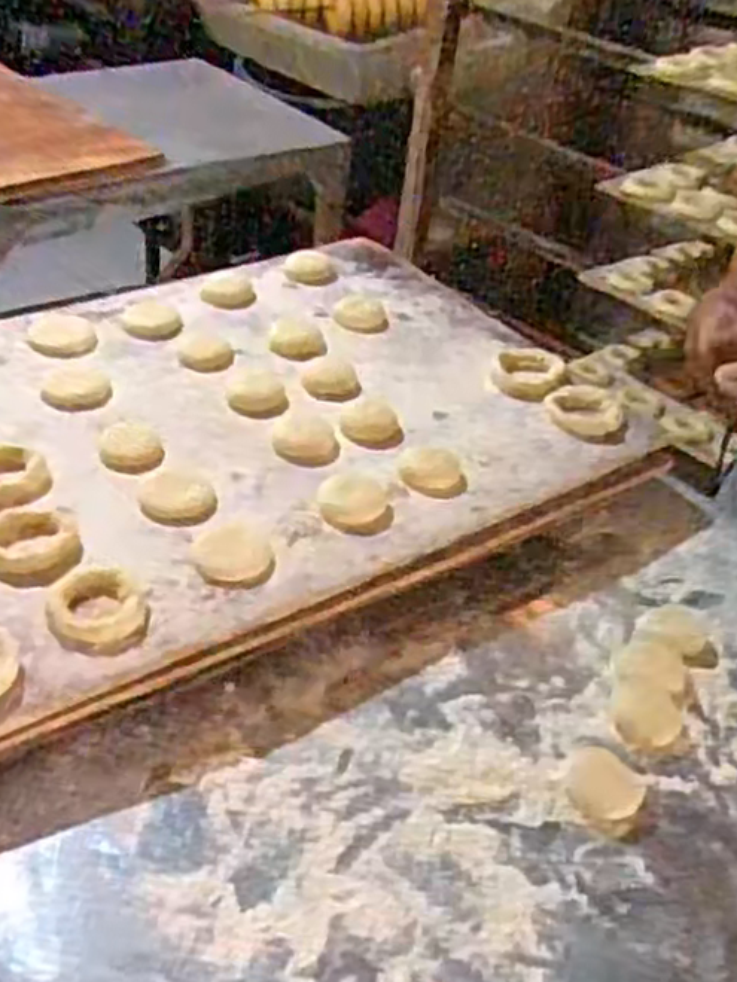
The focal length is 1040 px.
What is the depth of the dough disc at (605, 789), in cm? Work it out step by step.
Edges: (564, 785), (646, 785)
Physical size ≈ 4.8 cm
Size in the image = 646 − 564 = 82 px
Distance from the camera = focal length × physical size ÷ size in the image = 1040 × 4.8 ÷ 82 = 60.9 cm
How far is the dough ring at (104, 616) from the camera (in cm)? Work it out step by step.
Edges: (45, 611), (150, 611)
Physical size ≈ 6.2 cm
Size in the image = 150 − 45 = 105 px
Distance from the camera = focal length × physical size ÷ size in the image = 1040 × 6.2 ÷ 105 = 61.4 cm
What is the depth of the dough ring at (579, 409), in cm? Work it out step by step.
Edges: (543, 402), (625, 422)
Physical size ≈ 6.7 cm
Size in the image = √((625 − 543)² + (422 − 402)²) = 84 px
Distance from the camera = focal length × physical size ÷ size in the image = 1040 × 6.7 ÷ 84 = 83.0 cm
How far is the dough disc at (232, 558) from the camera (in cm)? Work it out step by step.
Edges: (190, 556), (275, 556)
Physical size ≈ 5.5 cm
Size in the image = 275 − 190 = 85 px
Distance from the camera = focal length × physical size ÷ size in the image = 1040 × 5.5 ÷ 85 = 67.3 cm
